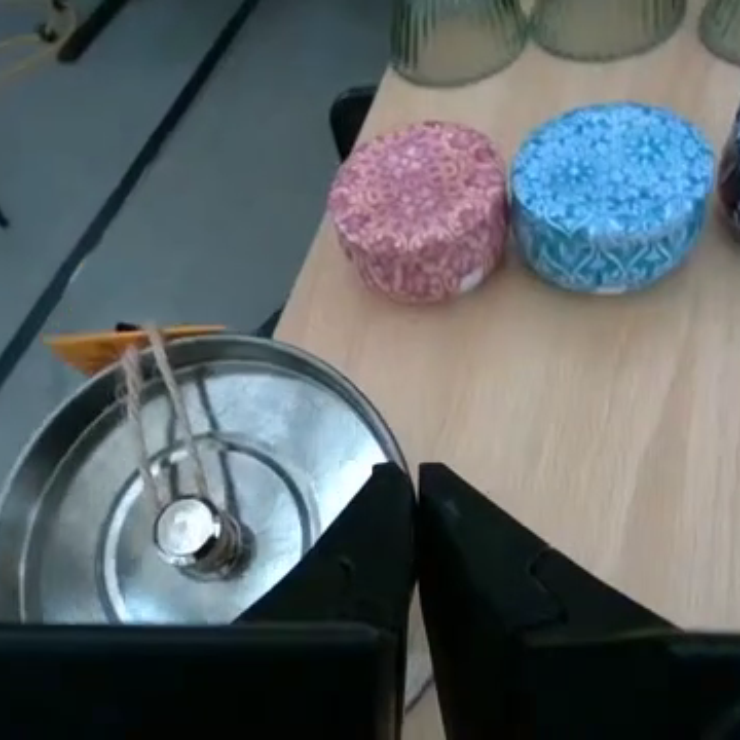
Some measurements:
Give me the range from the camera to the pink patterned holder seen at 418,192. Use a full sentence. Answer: The distance from the camera to the pink patterned holder seen at 418,192 is 22.6 cm.
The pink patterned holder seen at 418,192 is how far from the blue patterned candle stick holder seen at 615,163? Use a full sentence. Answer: The segment joining the blue patterned candle stick holder seen at 615,163 and the pink patterned holder seen at 418,192 has a length of 6.4 cm.
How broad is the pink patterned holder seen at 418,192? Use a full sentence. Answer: The pink patterned holder seen at 418,192 is approximately 5.8 cm in width.
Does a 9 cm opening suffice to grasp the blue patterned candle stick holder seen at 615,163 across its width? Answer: yes
